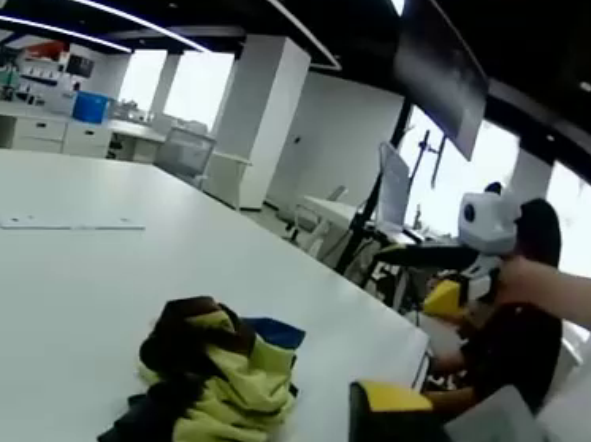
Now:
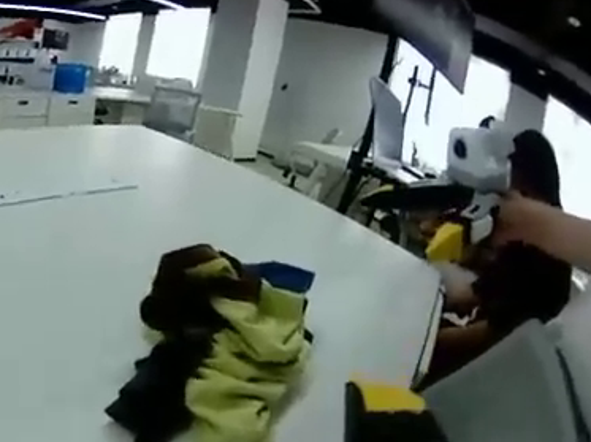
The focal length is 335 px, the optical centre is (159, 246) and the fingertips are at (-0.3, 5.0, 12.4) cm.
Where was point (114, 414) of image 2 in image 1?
out of view
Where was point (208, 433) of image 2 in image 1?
out of view
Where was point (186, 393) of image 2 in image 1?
[174, 431]
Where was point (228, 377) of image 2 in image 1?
[215, 421]
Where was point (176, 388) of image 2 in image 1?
[166, 426]
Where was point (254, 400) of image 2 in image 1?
out of view
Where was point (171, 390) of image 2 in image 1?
[162, 427]
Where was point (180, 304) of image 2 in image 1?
[177, 349]
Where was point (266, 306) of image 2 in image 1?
[257, 359]
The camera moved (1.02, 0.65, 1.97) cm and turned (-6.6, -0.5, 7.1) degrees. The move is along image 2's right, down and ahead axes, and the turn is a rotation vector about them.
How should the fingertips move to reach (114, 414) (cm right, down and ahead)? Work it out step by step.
In image 1: out of view, so can't triangulate
Estimated depth ≈ 20.6 cm
Right of the camera ≈ -3.0 cm
Down from the camera ≈ 11.4 cm
Offset = (right, down, depth) - fingertips = (-3.0, 11.4, 20.6) - (-0.3, 5.0, 12.4) = (-2.7, 6.4, 8.2) cm
Between the fingers? no
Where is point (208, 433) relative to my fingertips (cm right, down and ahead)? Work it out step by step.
In image 1: out of view, so can't triangulate
Estimated depth ≈ 20.9 cm
Right of the camera ≈ 3.5 cm
Down from the camera ≈ 13.2 cm
Offset = (right, down, depth) - fingertips = (3.5, 13.2, 20.9) - (-0.3, 5.0, 12.4) = (3.8, 8.2, 8.5) cm
Between the fingers? no
